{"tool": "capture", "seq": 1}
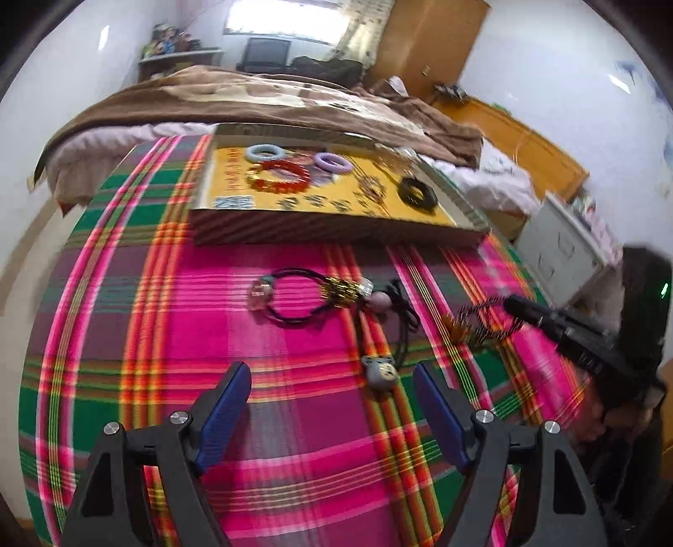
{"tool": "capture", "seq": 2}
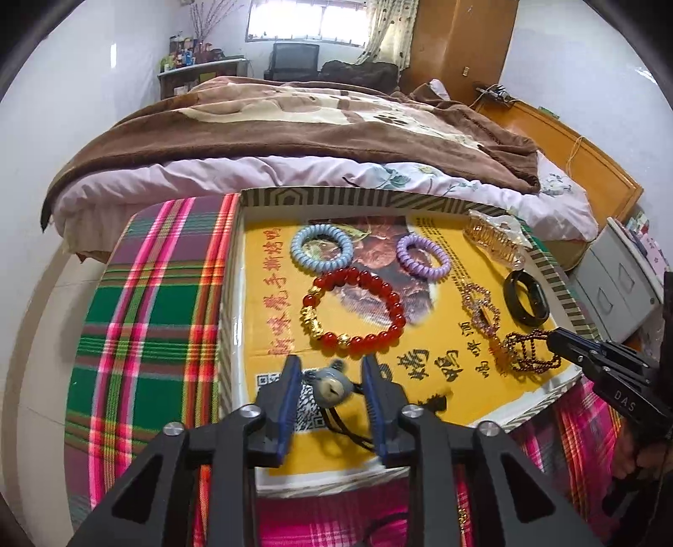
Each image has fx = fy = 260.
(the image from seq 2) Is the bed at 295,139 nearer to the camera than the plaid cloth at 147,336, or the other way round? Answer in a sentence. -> The plaid cloth is closest.
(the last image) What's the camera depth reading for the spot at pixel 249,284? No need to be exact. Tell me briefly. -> Approximately 19 centimetres.
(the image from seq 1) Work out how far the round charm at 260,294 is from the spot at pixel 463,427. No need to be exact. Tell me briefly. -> Around 13 centimetres, point to point.
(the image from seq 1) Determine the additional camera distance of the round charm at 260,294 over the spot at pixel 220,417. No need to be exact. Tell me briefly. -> About 8 centimetres.
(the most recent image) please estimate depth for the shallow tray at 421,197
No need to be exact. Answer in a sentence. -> It's roughly 26 centimetres from the lens.
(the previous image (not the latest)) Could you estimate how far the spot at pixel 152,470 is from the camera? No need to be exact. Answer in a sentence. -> The spot at pixel 152,470 sits about 8 centimetres away.
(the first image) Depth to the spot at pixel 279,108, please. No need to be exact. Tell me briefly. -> Approximately 65 centimetres.
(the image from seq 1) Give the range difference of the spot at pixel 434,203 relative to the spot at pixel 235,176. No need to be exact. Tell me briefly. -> Just about 6 centimetres.
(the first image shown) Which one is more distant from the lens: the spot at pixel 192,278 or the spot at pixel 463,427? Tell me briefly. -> the spot at pixel 192,278
